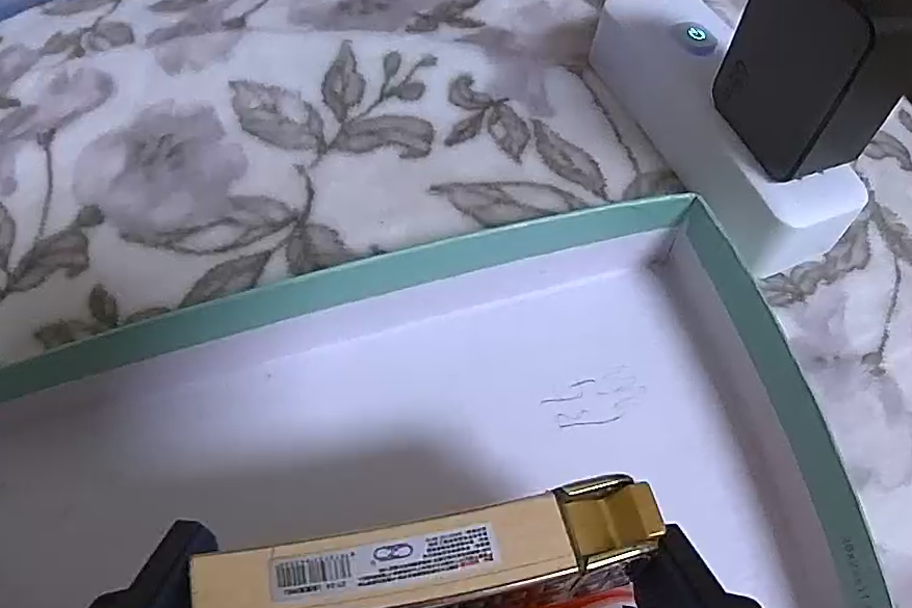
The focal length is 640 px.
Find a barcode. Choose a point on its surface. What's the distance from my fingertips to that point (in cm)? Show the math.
Where the fingertips would meet: at (424, 530), depth ≈ 12.9 cm
Barcode: at (306, 573), depth ≈ 9.6 cm
Forward = object depth - fingertip depth = 9.6 - 12.9 = -3.3 cm
Right of the fingertips ≈ -1.9 cm
Down from the fingertips ≈ -0.2 cm
Straight-line distance = √(forward² + right² + down²) = √((-3.3)² + (-1.9)² + (-0.2)²) = 3.8 cm
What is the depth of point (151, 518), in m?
0.159
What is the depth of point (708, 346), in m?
0.172
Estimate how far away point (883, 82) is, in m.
0.128
